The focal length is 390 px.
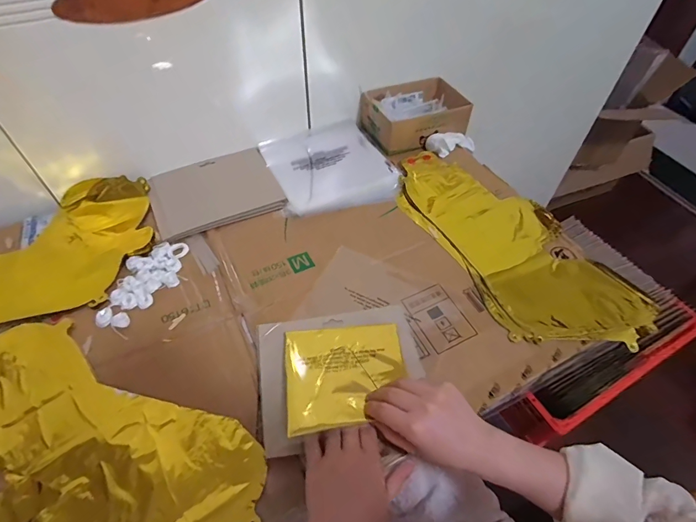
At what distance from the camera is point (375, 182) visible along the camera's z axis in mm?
747

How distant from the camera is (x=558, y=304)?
55.5 cm

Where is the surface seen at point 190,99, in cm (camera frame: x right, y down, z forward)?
(-28.1, -28.7, 69.1)

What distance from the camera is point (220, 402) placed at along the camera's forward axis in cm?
45.0

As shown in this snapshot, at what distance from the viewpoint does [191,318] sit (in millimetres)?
523

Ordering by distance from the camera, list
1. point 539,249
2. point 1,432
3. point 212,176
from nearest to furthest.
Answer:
1. point 1,432
2. point 539,249
3. point 212,176

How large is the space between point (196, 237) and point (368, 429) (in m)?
0.390

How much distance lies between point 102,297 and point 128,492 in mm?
258

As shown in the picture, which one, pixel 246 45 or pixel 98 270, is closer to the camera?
pixel 98 270

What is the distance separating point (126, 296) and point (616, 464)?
60.5 centimetres

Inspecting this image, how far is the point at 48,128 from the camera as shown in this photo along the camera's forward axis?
57.1cm

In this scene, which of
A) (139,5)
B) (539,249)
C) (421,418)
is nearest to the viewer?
(421,418)

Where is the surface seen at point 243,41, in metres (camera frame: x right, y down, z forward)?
(-0.179, -0.375, 0.663)

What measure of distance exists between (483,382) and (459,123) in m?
0.516

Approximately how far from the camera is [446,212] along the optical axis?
2.144 ft

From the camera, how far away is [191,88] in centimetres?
68.1

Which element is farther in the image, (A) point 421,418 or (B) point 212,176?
(B) point 212,176

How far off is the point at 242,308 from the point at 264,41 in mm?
463

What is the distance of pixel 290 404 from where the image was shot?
43.1cm

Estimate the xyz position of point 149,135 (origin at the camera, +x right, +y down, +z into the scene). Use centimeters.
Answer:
(-34.6, -22.0, 67.8)

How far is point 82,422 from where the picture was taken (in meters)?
0.431

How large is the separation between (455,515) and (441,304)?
273 millimetres

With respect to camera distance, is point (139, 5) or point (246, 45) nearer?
point (139, 5)
